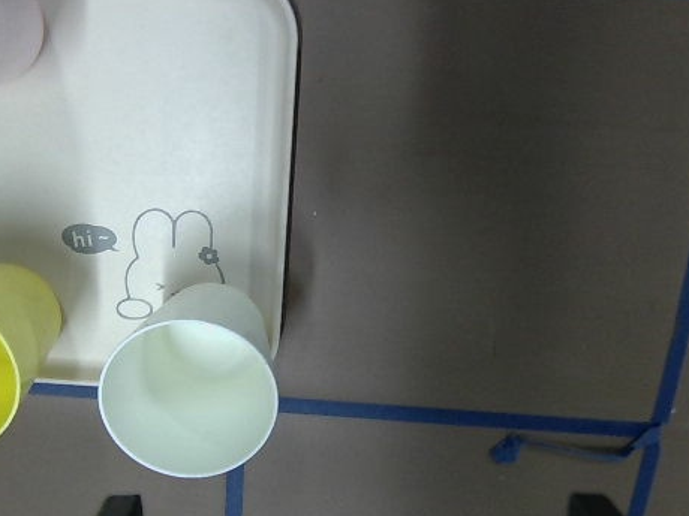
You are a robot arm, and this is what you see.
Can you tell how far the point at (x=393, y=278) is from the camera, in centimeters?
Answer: It's roughly 37.4 centimeters from the lens.
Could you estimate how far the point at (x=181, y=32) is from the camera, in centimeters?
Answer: Depth: 33.1 centimeters.
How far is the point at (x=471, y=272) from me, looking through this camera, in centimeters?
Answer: Maybe 37.5 centimeters.
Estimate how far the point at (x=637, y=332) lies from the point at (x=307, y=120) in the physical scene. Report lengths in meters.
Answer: Around 0.214 meters, point to point.
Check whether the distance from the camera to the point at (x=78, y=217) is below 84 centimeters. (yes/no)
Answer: yes
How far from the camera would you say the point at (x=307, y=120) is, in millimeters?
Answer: 348 millimeters or so.
